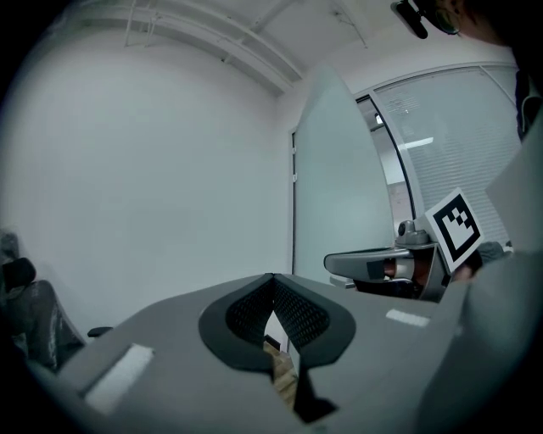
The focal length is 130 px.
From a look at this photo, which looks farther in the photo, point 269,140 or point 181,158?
point 269,140

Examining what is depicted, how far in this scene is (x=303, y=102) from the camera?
1125 mm

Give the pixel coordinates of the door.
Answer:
(340, 191)

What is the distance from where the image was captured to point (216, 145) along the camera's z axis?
2.914ft

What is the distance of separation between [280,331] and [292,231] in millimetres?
943

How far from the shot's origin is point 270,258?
108.0 centimetres

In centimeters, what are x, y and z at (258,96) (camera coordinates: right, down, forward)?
(-17.5, -150.8, 126.7)

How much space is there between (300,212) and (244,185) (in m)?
0.51

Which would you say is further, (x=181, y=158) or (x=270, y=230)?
(x=270, y=230)

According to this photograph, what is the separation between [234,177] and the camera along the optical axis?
0.97 meters

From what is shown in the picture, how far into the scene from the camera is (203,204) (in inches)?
31.10

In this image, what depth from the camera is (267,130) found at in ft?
4.20

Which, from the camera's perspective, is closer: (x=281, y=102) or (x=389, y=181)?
(x=389, y=181)

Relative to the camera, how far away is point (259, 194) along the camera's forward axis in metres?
1.11

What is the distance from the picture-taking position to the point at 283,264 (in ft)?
3.29

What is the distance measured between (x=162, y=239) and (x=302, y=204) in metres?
1.01

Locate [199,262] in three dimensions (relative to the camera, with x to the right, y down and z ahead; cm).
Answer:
(-46.2, 30.3, 72.8)

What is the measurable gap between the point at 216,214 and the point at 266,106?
58.82 inches
